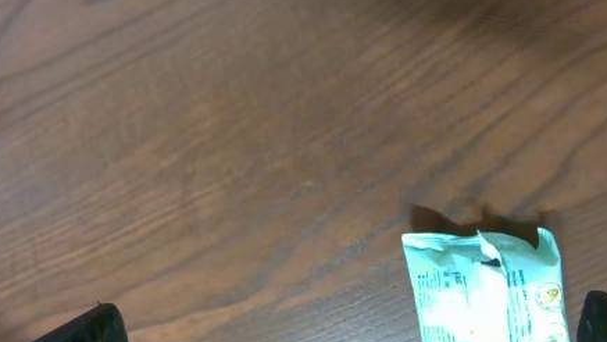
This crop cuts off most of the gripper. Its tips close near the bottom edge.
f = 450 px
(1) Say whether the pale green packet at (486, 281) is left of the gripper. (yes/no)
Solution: No.
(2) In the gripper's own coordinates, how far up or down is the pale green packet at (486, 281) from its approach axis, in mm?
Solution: Move 67 millimetres down.
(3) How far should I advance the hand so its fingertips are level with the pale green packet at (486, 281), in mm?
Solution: Something like 106 millimetres.
